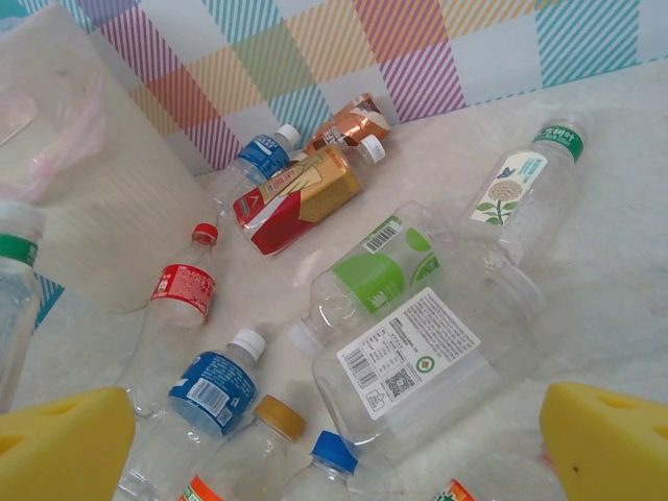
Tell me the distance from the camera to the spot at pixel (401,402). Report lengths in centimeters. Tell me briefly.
Estimated at 25.5cm.
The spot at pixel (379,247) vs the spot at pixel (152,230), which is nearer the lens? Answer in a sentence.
That would be the spot at pixel (379,247).
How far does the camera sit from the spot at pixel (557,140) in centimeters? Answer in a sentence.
That's 33.8cm.
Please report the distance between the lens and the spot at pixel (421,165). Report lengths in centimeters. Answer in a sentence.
The spot at pixel (421,165) sits about 46.9cm away.
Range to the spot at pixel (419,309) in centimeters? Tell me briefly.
Depth: 29.3cm.
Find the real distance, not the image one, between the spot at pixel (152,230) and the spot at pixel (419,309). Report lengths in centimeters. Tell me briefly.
Approximately 34.4cm.
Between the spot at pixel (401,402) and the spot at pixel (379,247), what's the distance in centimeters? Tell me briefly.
About 12.7cm.
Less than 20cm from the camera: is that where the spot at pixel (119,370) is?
No
